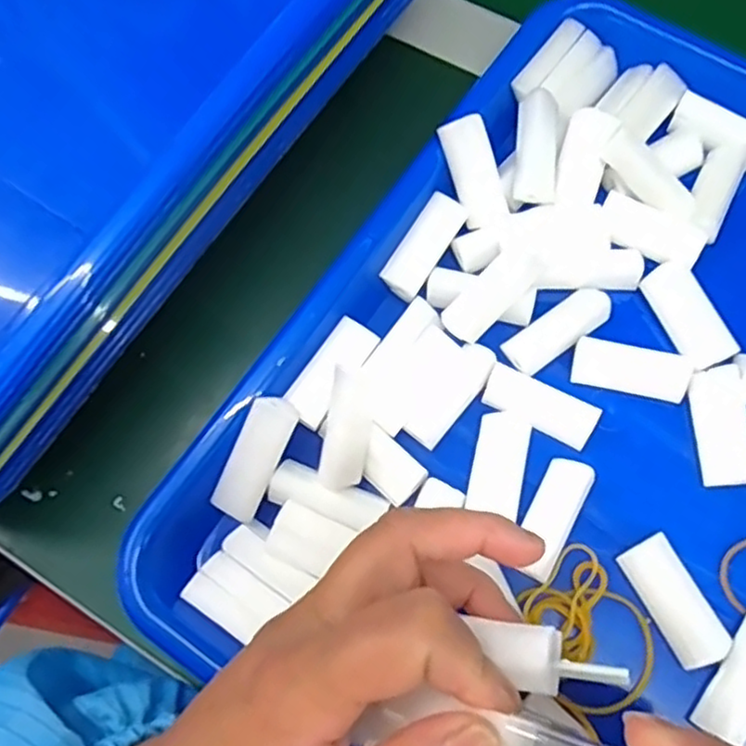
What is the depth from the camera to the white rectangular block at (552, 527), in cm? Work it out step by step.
Opposite edges: (576, 461), (524, 573)
Physical size parallel to the image plane: about 4.7 cm
Size in pixels = sqrt((576 - 524)^2 + (573 - 461)^2) = 123 px
Focal length: about 680 px
Depth = focal length * physical size / size in pixels = 680 * 4.7 / 123 = 26.0 cm
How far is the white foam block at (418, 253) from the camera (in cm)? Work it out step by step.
Opposite edges: (455, 200), (393, 292)
Physical size parallel to the image plane: about 4.8 cm
Size in pixels = sqrt((455 - 393)^2 + (292 - 200)^2) = 111 px
Depth = focal length * physical size / size in pixels = 680 * 4.8 / 111 = 29.4 cm
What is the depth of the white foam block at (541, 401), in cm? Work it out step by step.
Opposite edges: (488, 379), (593, 432)
Physical size parallel to the image plane: about 4.7 cm
Size in pixels = sqrt((593 - 488)^2 + (432 - 379)^2) = 118 px
Depth = focal length * physical size / size in pixels = 680 * 4.7 / 118 = 27.1 cm
